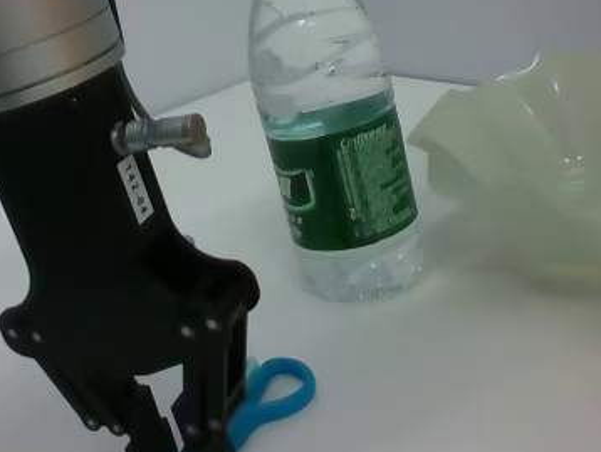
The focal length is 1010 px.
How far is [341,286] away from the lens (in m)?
0.46

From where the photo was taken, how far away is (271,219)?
584 mm

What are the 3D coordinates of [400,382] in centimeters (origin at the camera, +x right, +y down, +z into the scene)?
(3.8, 5.9, 39.3)

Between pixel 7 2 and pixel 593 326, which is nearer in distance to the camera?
pixel 7 2

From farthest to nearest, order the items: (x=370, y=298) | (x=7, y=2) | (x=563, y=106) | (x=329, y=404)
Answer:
(x=563, y=106), (x=370, y=298), (x=329, y=404), (x=7, y=2)

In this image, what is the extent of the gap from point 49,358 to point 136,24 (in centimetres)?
58.3

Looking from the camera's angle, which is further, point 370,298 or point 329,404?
point 370,298

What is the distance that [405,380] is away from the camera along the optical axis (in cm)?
39.4

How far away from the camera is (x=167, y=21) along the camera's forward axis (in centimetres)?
86.7

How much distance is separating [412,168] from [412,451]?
0.28 metres

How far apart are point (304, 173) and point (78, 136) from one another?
0.17 metres

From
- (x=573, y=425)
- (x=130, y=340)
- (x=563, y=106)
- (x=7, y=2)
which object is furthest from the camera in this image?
(x=563, y=106)

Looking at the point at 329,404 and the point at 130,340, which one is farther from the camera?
the point at 329,404

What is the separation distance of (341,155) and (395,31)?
0.38 metres

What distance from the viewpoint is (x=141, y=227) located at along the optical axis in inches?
11.36

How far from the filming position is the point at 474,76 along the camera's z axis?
0.72m

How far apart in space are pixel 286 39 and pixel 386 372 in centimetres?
14.1

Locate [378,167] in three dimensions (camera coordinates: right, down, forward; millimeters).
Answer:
(33, -25, 435)

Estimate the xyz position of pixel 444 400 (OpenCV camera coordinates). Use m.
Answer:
(0.052, 0.063, 0.376)

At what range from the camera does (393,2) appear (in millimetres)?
771

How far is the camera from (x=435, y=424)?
36.4 cm

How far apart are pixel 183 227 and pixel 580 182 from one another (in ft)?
0.75

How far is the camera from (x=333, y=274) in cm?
45.4
